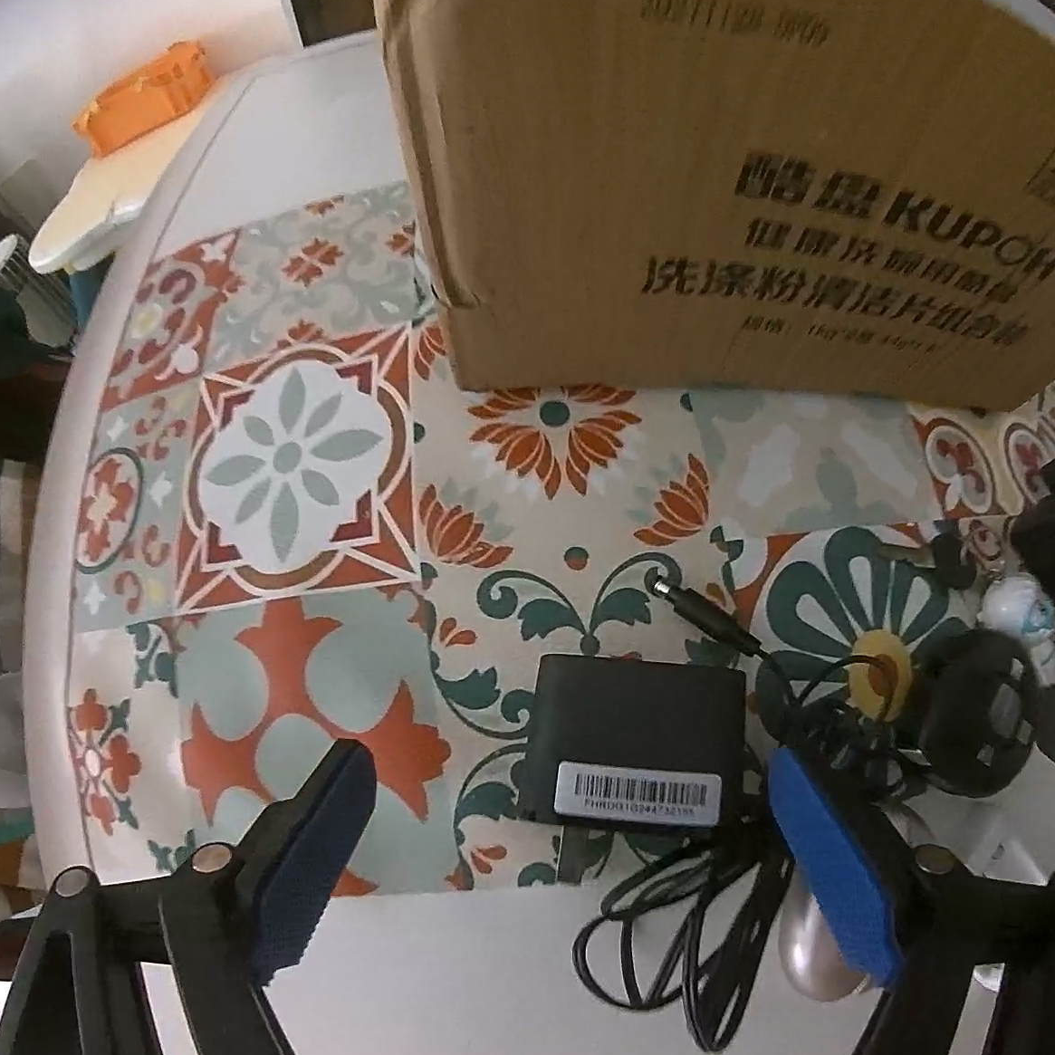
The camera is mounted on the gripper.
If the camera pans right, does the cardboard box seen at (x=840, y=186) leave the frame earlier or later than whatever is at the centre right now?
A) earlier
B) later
B
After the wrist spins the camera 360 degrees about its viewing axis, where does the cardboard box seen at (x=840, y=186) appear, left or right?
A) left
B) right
B
